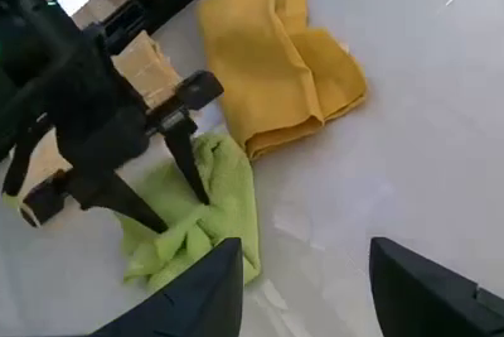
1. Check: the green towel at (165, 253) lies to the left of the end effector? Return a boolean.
true
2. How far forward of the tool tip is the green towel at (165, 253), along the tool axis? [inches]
7.6 inches
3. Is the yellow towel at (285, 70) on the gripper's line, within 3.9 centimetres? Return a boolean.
true
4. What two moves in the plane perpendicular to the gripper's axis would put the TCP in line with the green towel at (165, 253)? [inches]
left by 3.7 inches, down by 4.4 inches
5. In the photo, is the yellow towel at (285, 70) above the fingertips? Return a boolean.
true
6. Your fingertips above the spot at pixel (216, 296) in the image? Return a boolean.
true
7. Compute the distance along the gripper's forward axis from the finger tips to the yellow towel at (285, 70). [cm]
31.0 centimetres
